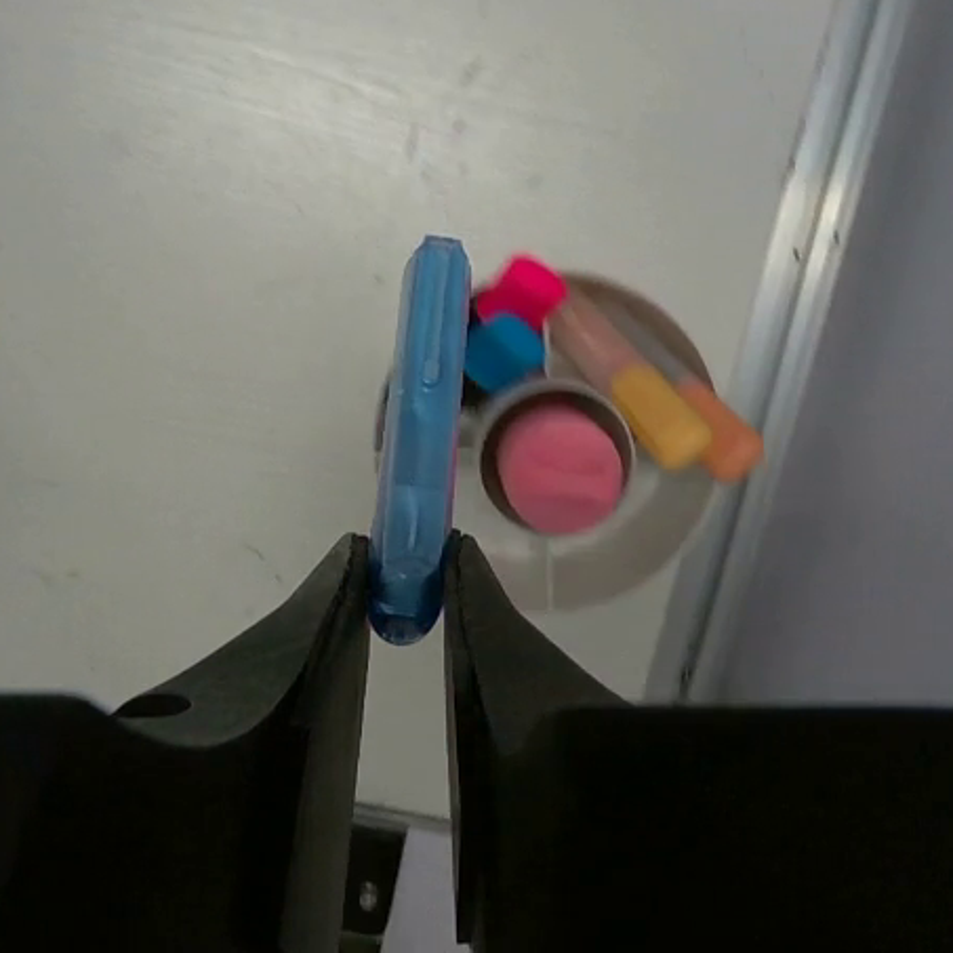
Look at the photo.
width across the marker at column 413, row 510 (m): 0.012
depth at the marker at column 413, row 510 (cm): 13.4
